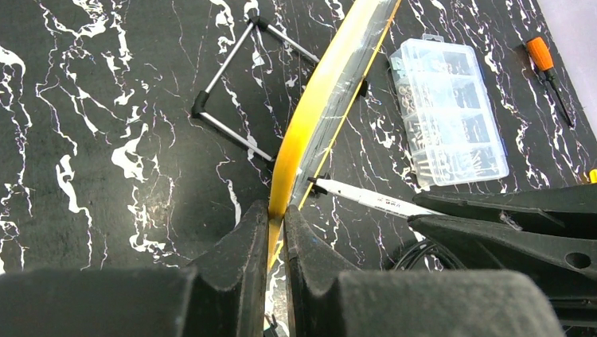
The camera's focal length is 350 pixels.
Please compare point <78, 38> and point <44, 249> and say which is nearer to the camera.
point <44, 249>
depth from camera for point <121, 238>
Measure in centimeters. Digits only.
29.7
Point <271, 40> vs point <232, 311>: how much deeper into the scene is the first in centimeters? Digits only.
37.1
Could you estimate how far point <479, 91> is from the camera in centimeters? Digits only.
51.0
